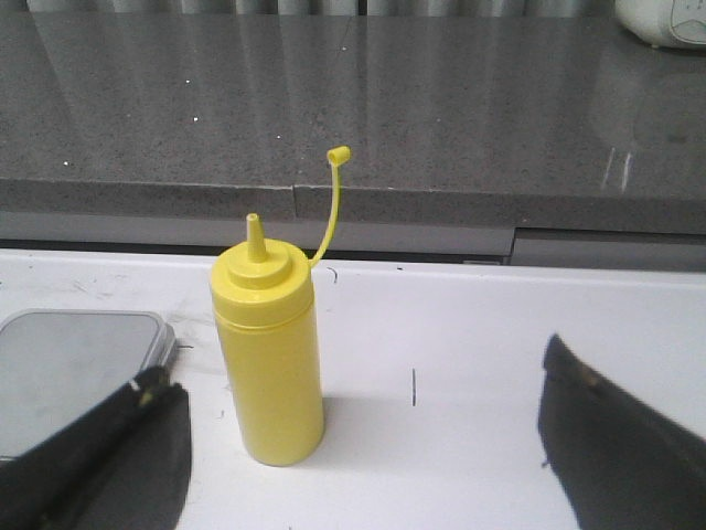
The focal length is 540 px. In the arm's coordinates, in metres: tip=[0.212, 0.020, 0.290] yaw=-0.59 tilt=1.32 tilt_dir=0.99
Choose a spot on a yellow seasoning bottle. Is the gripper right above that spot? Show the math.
Yellow seasoning bottle: at (260, 276)
Spot straight below the gripper: below the picture
Gap right in the picture ≈ -0.058 m
Gap up in the picture ≈ 0.164 m
Picture right, in the arm's axes = (cos(yaw), sin(yaw)) = (cos(-0.59), sin(-0.59)) = (0.831, -0.556)
Picture up, in the arm's axes = (-sin(yaw), cos(yaw)) = (0.556, 0.831)
Move = gap right × picture right + gap up × picture up = -0.058 × (0.831, -0.556) + 0.164 × (0.556, 0.831) = (0.043, 0.169) m
Target = tip + move = (0.212, 0.020) + (0.043, 0.169) = (0.255, 0.189) m
Length of the move = √(0.043² + 0.169²) = 0.174 m
Lined up (within 0.02 m)? 0.174 ≥ 0.02, so no
